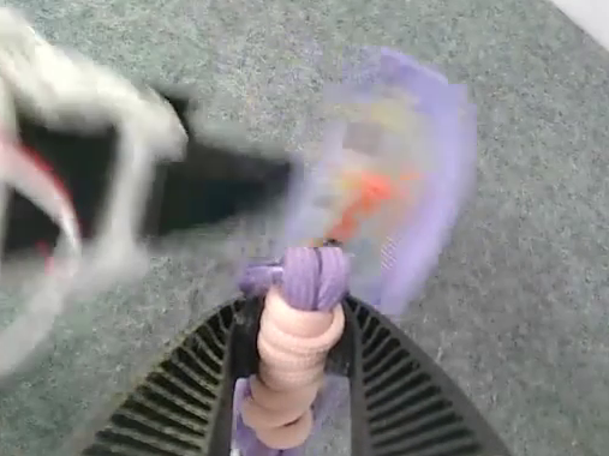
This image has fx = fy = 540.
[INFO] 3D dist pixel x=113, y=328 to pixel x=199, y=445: 27.3cm
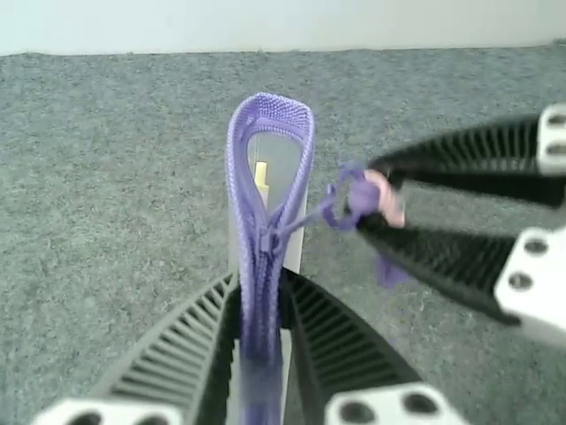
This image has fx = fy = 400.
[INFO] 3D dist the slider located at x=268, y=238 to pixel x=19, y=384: 25.9cm
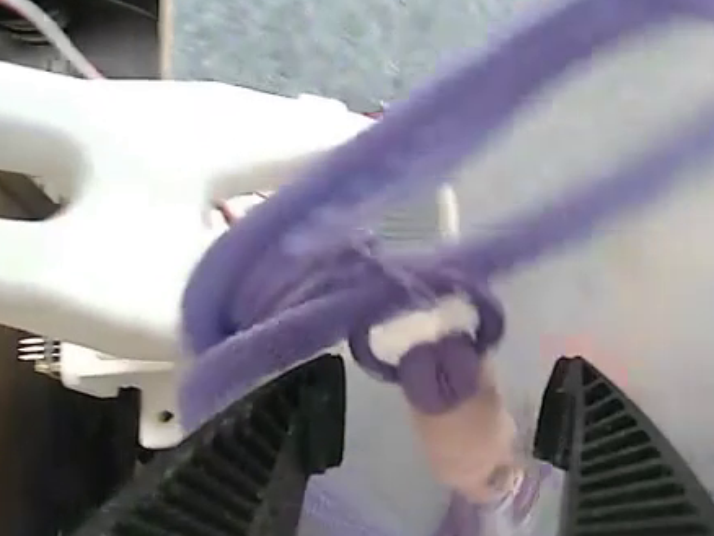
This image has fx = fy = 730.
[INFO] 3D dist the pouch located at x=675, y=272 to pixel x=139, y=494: 27.3cm
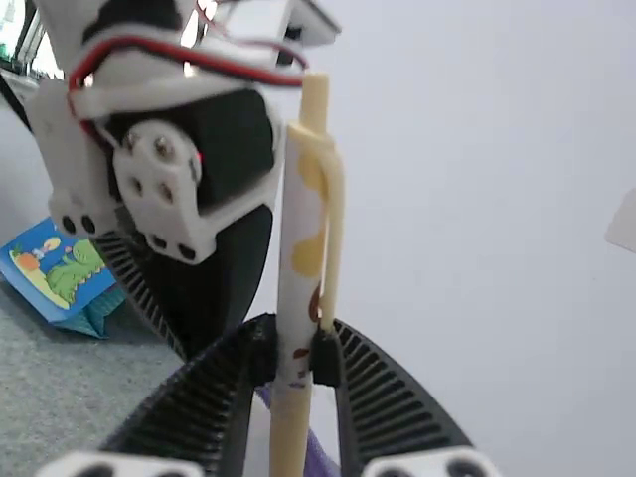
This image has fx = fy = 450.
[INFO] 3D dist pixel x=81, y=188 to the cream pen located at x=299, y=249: 10.6cm
